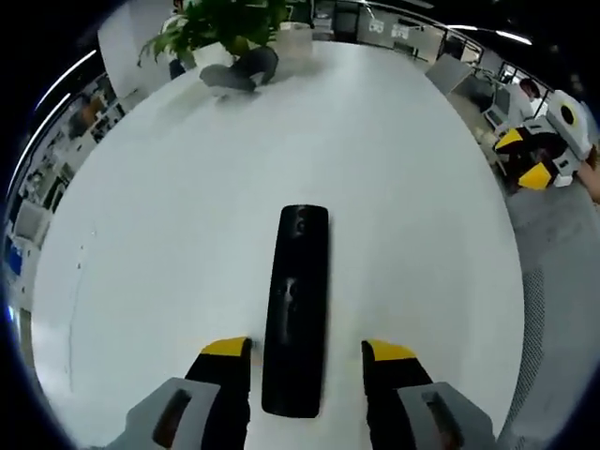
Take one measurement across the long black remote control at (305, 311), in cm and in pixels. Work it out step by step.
Actual size ≈ 3.5 cm
Edge pixels: (268, 309), (327, 313)
Size in pixels = √((327 − 268)² + (313 − 309)²) = 59 px
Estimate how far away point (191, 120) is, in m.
0.26
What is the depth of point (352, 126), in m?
0.23
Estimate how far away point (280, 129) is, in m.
0.22
